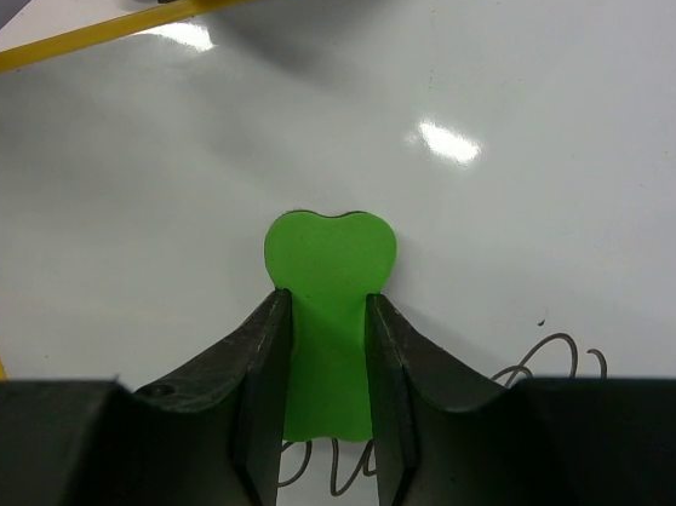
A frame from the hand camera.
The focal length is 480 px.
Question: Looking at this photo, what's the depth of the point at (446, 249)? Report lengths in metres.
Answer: 0.171 m.

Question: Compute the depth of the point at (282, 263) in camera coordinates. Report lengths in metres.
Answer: 0.142 m.

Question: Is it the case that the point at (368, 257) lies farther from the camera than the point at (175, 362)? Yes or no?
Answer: No.

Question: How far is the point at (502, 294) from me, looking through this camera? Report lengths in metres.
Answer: 0.173 m.

